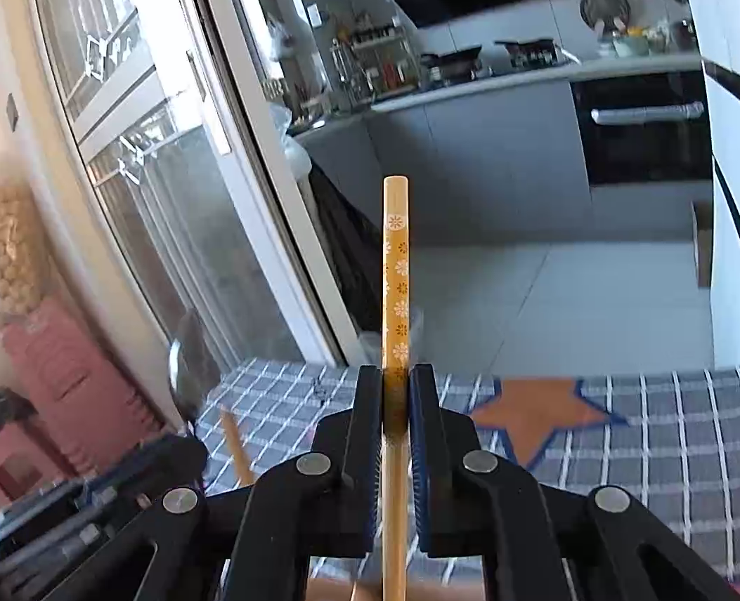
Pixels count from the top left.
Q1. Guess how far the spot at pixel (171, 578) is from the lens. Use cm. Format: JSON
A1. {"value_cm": 5.1}

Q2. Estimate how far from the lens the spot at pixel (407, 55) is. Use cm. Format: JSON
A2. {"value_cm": 215.2}

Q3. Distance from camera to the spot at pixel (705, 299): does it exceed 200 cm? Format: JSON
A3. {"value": false}

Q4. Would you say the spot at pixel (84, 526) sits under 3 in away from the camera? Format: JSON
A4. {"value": false}

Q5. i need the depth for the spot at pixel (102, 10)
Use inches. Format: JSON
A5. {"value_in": 20.9}

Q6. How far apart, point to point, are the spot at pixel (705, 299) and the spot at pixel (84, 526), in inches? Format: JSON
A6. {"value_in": 64.9}

